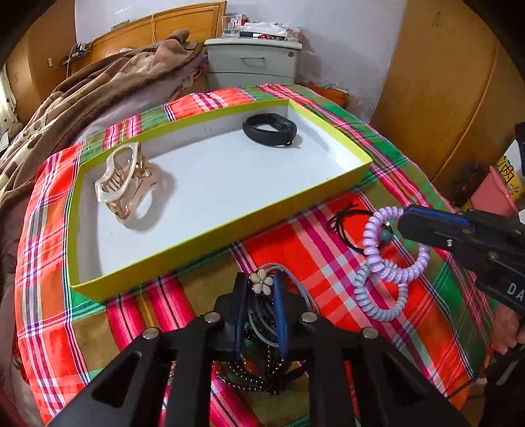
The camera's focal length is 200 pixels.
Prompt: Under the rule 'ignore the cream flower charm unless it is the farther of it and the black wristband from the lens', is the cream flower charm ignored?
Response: yes

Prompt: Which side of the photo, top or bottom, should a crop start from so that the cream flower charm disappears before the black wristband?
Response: bottom

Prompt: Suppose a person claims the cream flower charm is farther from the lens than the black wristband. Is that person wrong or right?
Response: wrong

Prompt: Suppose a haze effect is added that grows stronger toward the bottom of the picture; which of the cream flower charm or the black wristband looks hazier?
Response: the cream flower charm

